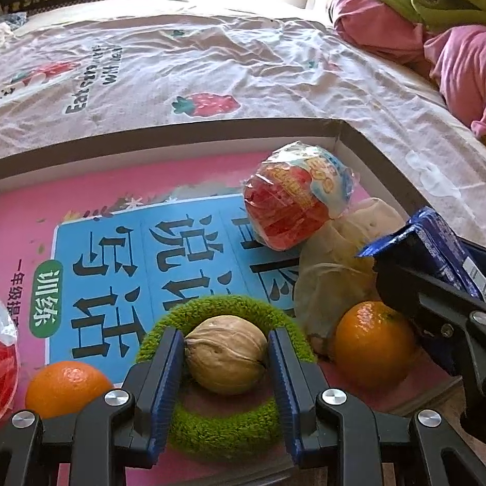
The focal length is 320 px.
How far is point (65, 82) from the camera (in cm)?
32.9
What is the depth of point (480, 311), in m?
0.08
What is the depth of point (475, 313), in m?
0.08
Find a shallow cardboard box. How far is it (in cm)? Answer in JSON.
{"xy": [157, 139], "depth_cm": 22.4}
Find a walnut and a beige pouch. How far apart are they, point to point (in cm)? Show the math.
Walnut: pixel (226, 358), depth: about 11.5 cm
Beige pouch: pixel (337, 257), depth: about 14.9 cm
Offset across the image: about 6.6 cm
Depth offset = 14.9 - 11.5 = 3.4 cm
Total distance = sqrt(offset across the image^2 + depth offset^2) = sqrt(6.6^2 + 3.4^2) = 7.4 cm
